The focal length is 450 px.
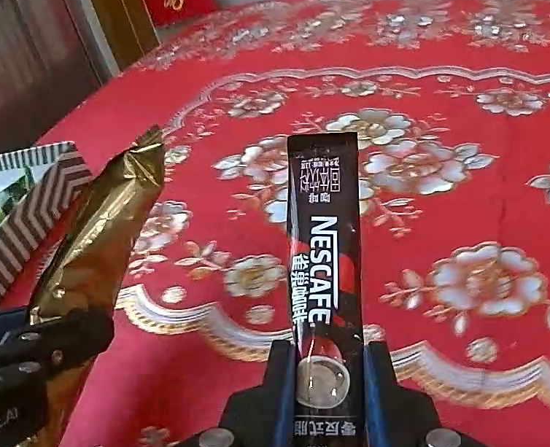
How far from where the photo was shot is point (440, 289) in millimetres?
182

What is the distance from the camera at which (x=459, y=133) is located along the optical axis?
0.262 meters

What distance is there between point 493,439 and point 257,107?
301 mm

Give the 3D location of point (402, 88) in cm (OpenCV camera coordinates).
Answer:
(9.6, -10.5, 32.5)

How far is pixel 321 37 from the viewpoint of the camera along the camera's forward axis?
1.484ft

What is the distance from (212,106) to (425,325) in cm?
28.5

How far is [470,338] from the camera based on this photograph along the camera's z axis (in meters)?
0.160

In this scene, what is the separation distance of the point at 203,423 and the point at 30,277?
0.184m

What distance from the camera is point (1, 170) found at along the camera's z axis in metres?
0.392

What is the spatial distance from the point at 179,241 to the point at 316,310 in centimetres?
15.0

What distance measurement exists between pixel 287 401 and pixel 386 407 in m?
0.021

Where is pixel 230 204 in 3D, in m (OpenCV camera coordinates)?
(-0.027, -0.011, 0.270)

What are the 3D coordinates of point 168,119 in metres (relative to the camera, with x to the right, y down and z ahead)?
(-0.099, -0.095, 0.397)

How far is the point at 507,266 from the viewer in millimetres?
179

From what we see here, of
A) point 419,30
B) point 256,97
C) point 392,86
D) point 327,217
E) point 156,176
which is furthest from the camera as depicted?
point 419,30

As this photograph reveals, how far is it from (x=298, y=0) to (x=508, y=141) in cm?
48.7

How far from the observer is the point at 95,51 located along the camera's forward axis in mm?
760

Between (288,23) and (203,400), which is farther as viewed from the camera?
(288,23)

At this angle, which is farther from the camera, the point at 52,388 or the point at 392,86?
the point at 392,86

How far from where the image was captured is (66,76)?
0.720 m

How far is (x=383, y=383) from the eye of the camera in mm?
94

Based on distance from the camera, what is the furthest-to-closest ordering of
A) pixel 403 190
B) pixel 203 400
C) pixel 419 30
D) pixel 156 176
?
pixel 419 30
pixel 403 190
pixel 156 176
pixel 203 400

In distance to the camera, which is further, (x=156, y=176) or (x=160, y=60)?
(x=160, y=60)
